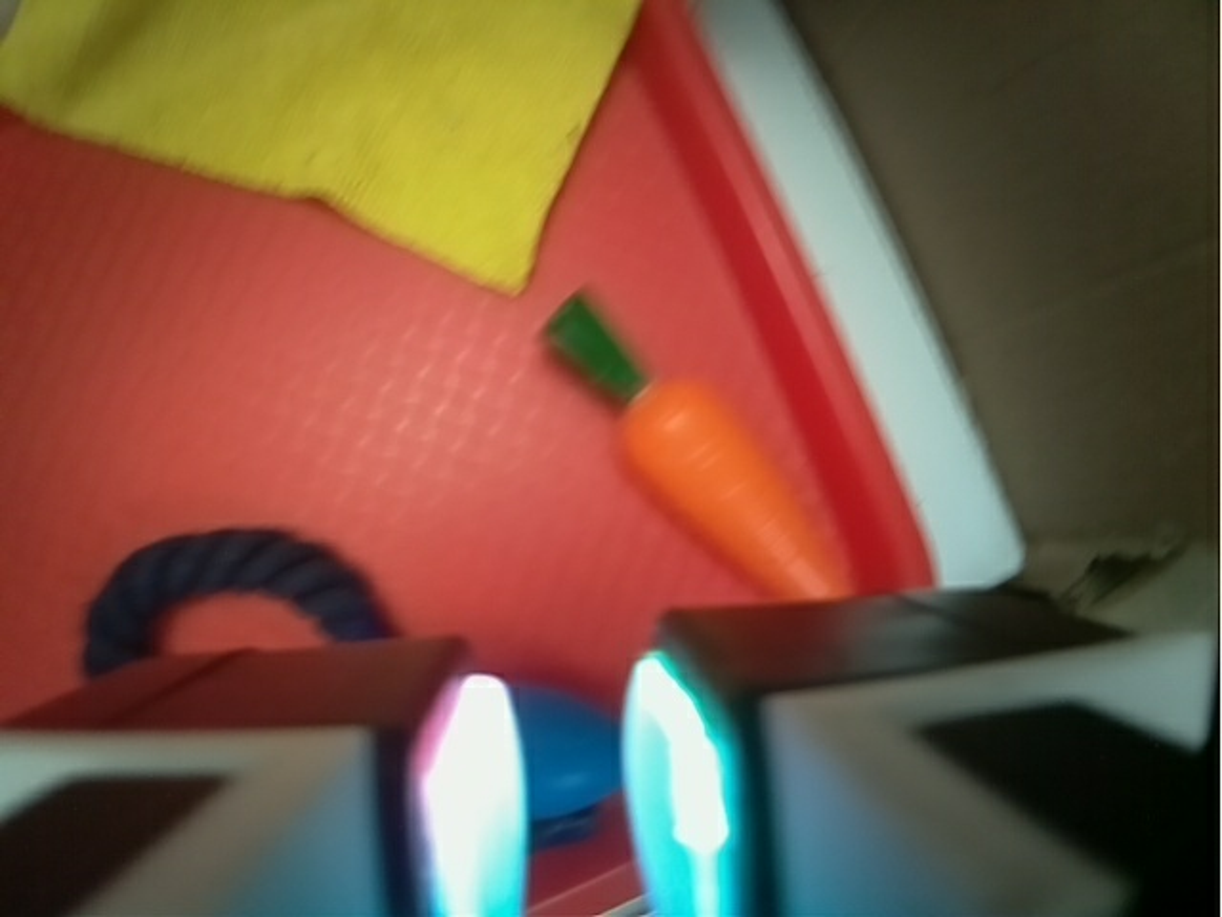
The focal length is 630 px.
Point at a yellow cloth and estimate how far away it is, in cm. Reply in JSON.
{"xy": [430, 115], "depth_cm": 18.2}
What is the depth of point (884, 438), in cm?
18.5
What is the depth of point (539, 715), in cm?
16.1
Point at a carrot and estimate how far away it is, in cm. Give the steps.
Location: (690, 449)
Edges: (656, 498), (736, 418)
Size in the image = √((736 - 656)² + (498 - 418)²) = 113 px
Real size ≈ 3.2 cm
Distance from the camera = focal length · real size / size in the image = 630 · 3.2 / 113 = 17.8 cm
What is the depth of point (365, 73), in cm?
17.9
